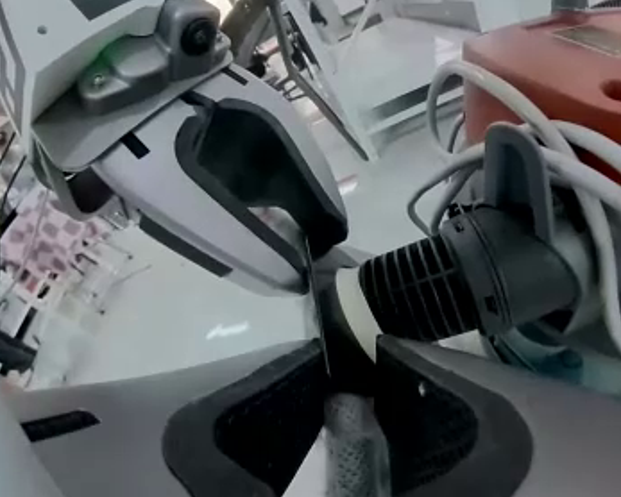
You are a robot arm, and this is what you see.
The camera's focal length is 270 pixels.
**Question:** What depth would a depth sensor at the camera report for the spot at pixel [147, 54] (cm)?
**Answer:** About 8.4 centimetres

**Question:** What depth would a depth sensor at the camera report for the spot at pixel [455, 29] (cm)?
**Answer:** About 85.2 centimetres

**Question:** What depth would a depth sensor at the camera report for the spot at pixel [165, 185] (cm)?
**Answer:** About 9.7 centimetres

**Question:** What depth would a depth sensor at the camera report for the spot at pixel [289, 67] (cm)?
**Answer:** About 72.8 centimetres

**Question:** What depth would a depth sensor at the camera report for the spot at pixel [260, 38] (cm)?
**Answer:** About 64.0 centimetres

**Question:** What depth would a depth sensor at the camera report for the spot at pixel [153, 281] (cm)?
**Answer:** About 120.1 centimetres

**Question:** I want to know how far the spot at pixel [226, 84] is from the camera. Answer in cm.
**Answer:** About 11.9 centimetres

